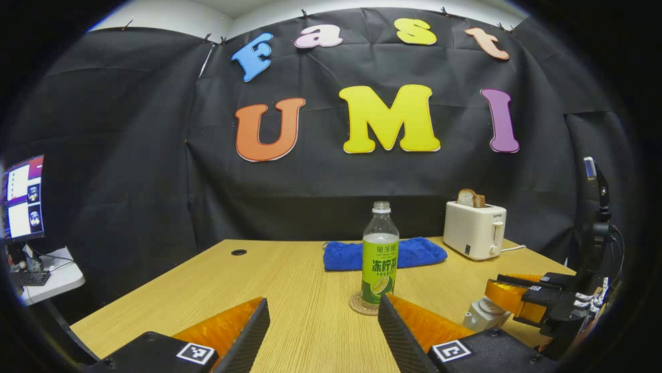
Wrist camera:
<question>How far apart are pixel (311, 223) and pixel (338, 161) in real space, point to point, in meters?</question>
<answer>0.258 m</answer>
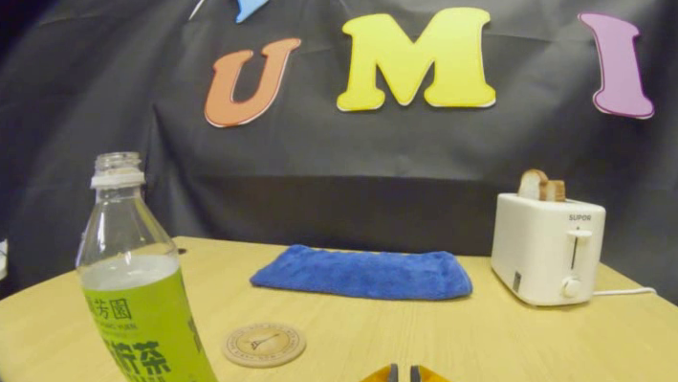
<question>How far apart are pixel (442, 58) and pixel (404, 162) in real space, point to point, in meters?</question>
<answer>0.295 m</answer>
